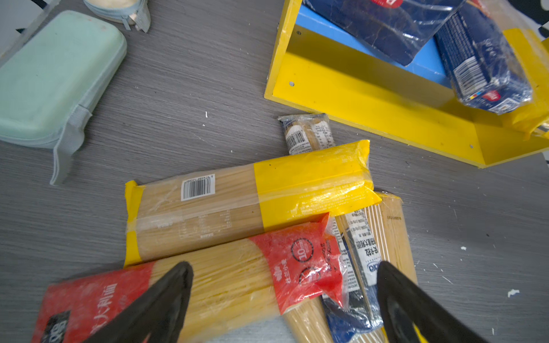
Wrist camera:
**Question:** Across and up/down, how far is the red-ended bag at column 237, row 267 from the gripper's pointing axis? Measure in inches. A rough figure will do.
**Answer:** The alignment correction needed for the red-ended bag at column 237, row 267 in the gripper frame is 2 inches to the left and 3 inches down.

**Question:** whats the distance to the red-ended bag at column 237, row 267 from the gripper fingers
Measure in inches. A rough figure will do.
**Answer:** From the fingertips, the distance to the red-ended bag at column 237, row 267 comes to 4 inches.

